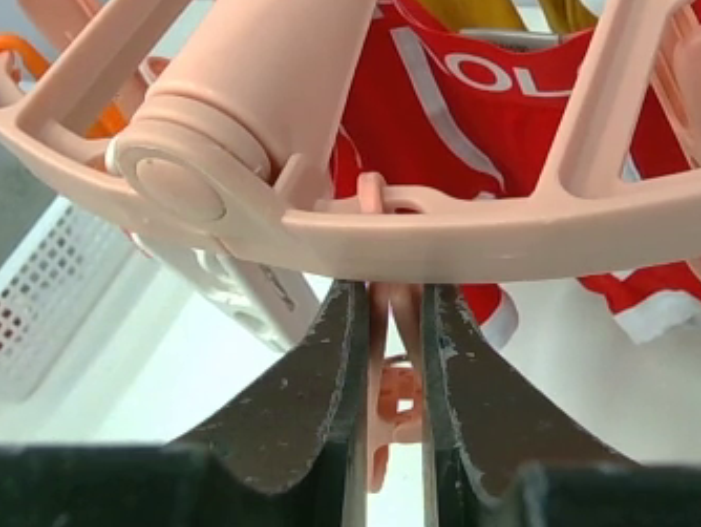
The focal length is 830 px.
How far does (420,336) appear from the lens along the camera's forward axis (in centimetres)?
11.2

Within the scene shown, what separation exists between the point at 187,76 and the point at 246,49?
0.42 inches

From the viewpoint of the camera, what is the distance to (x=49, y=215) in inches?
23.91

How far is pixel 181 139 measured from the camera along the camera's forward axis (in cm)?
12.5

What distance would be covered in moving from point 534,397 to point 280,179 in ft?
0.192

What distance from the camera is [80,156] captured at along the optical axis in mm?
157

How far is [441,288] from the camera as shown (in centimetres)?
13.2

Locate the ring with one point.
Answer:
[634, 223]

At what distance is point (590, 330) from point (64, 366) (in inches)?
16.00

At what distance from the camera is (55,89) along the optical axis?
166 millimetres

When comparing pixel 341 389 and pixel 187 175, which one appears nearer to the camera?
pixel 341 389

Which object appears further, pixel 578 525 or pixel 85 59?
pixel 85 59

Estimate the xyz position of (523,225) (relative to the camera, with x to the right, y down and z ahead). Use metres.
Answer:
(0.025, -0.005, 0.117)

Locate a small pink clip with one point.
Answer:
[401, 408]

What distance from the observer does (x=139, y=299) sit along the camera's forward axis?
0.668m

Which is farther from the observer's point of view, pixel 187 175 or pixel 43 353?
pixel 43 353

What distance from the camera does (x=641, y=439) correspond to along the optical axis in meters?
0.433

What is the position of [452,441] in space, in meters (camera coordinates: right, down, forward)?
(0.010, 0.017, 0.079)

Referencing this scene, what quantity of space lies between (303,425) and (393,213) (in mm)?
50
